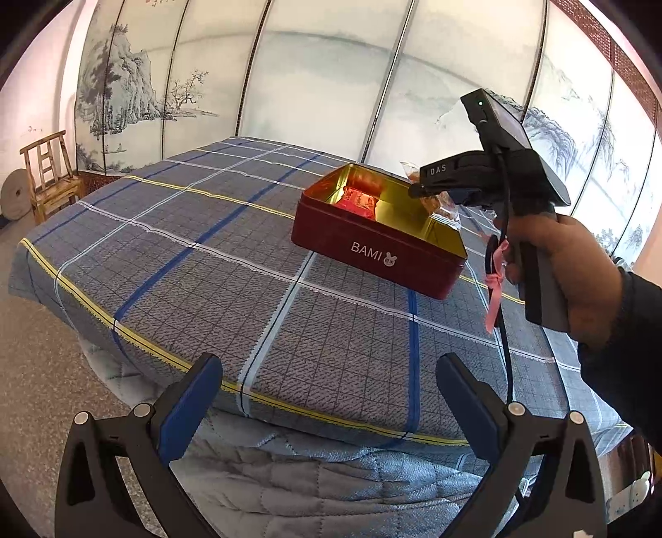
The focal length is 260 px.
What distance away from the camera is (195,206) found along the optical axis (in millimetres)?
270

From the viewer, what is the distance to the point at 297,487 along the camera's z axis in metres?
0.15

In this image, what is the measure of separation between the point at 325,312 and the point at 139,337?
13.8 centimetres

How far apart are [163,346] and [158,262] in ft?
0.29

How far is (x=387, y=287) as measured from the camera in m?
0.24

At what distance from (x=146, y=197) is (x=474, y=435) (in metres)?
0.39

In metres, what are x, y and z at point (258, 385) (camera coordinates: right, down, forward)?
(-0.040, 0.060, 0.133)

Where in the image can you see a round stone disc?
(17, 193)

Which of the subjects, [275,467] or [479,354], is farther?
[479,354]

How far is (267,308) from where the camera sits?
0.18 m

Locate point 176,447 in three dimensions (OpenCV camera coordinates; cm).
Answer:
(-4.8, 5.2, 5.7)

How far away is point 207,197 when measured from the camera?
0.970 ft

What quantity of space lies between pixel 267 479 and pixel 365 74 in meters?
0.99

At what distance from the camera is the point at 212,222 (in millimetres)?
251

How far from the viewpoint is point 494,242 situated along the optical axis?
0.18 m

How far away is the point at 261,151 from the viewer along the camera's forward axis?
555 mm

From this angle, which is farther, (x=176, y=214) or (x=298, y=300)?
(x=176, y=214)

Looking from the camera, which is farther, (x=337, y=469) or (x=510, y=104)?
(x=510, y=104)
